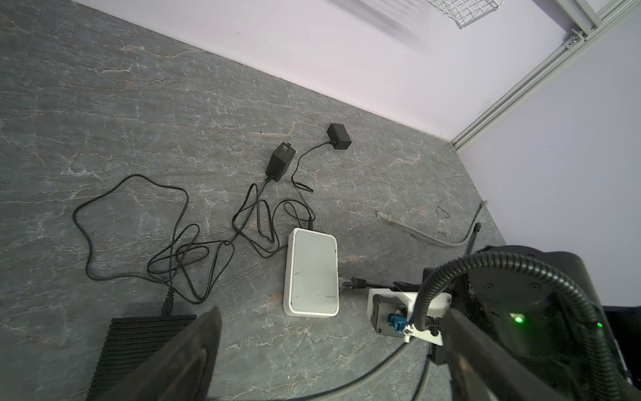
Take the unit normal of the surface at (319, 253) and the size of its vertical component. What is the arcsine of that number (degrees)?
87
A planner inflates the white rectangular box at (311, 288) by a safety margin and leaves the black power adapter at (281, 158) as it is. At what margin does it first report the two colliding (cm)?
9.1
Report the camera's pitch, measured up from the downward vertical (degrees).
41
